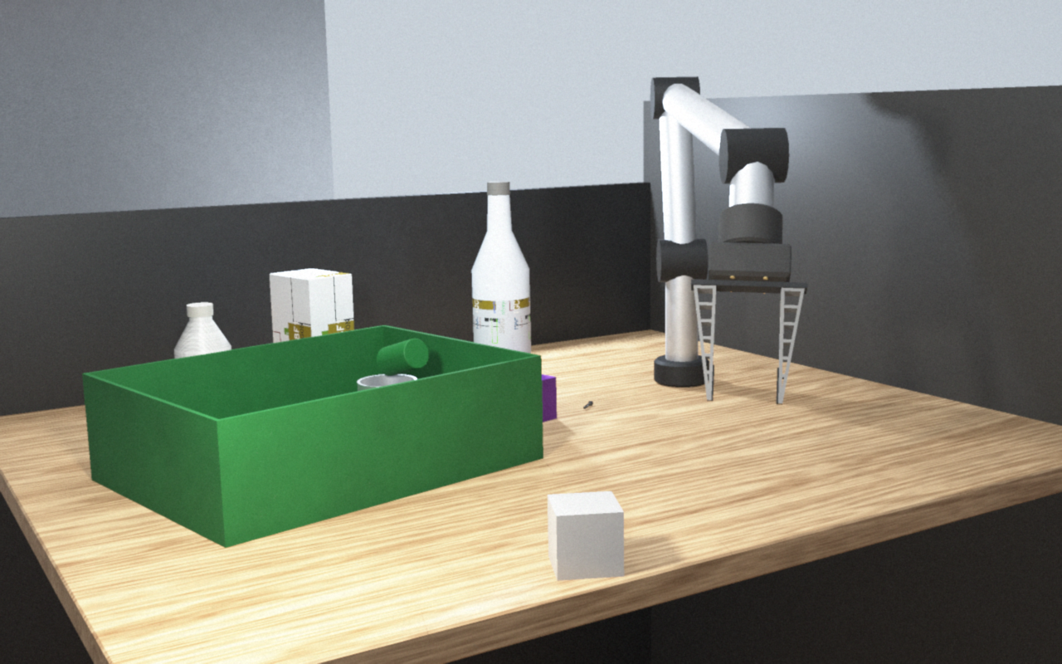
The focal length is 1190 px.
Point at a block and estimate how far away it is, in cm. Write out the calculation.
Position in the image: (586, 535)
Opposite edges: (585, 493), (587, 578)
Size in the image = √((587 − 585)² + (578 − 493)²) = 85 px
True size ≈ 7.3 cm
Distance from the camera = focal length × true size ÷ size in the image = 1190 × 7.3 ÷ 85 = 102.2 cm
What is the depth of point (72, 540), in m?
1.12
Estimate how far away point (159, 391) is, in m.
1.35
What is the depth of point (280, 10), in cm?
619.2
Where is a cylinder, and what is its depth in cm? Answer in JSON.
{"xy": [402, 357], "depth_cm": 137.2}
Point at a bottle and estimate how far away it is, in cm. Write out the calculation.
Position in the image: (501, 280)
Opposite edges: (472, 268), (528, 266)
Size in the image = √((528 − 472)² + (268 − 266)²) = 56 px
True size ≈ 7.2 cm
Distance from the camera = focal length × true size ÷ size in the image = 1190 × 7.2 ÷ 56 = 153.0 cm
